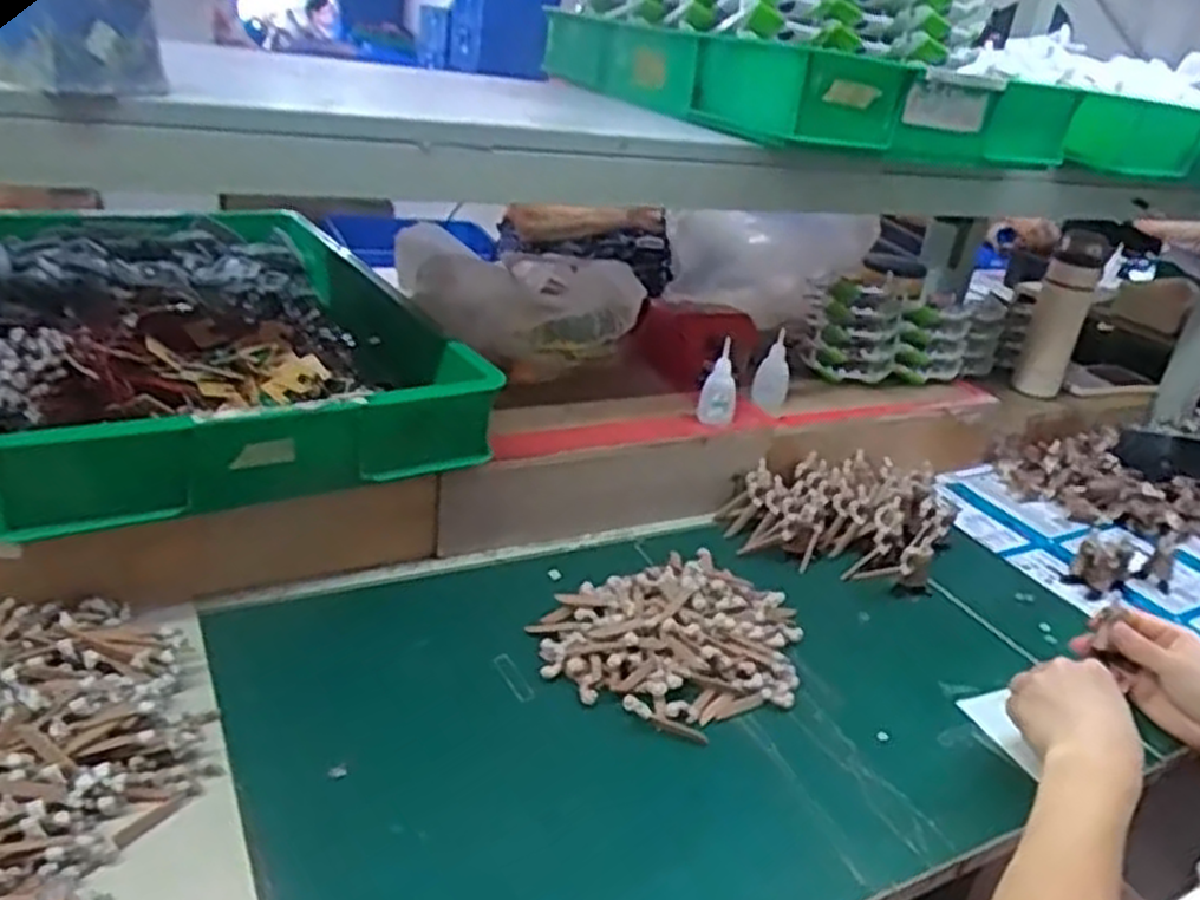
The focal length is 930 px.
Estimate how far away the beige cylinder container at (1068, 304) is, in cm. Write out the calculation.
Edge pixels: (1090, 231), (1027, 396)
Actual size ≈ 23.2 cm
Apparent size = √((1090 - 1027)² + (396 - 231)²) = 177 px
Depth = focal length × actual size / apparent size = 930 × 23.2 / 177 = 121.9 cm
